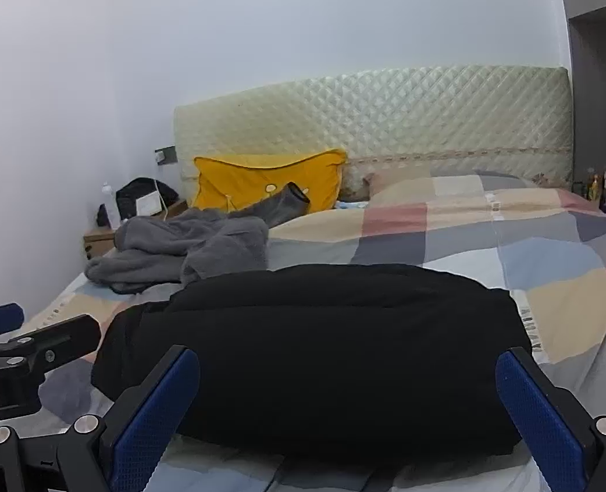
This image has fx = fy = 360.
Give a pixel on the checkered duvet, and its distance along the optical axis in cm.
column 580, row 288, 55 centimetres

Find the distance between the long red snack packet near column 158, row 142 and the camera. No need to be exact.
I don't see a long red snack packet.

